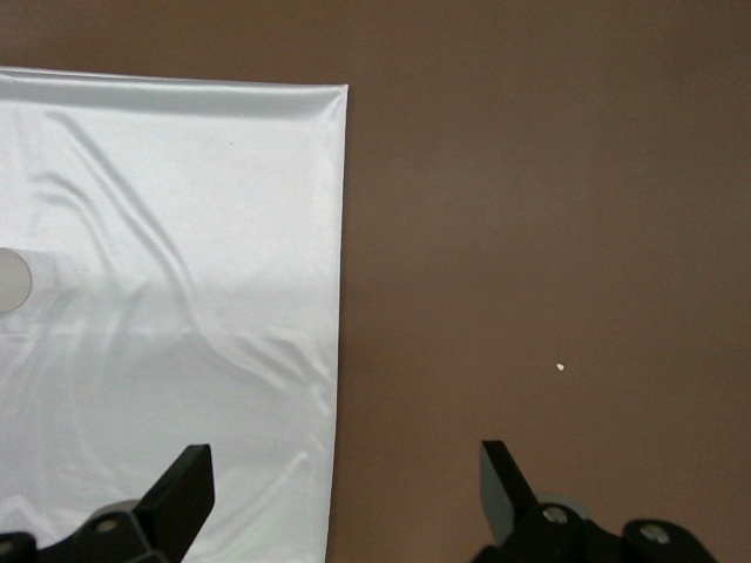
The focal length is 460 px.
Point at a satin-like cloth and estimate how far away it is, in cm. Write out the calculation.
Position in the image: (170, 208)
Opposite edges: (13, 312), (337, 323)
Span in the image = √((337 − 13)² + (323 − 312)²) = 324 px
True span ≈ 43.9 cm
Distance = focal length × true span ÷ span in the image = 460 × 43.9 ÷ 324 = 62.3 cm
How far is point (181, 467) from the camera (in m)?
0.131
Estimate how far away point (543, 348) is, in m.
0.610
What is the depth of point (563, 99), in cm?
57.4
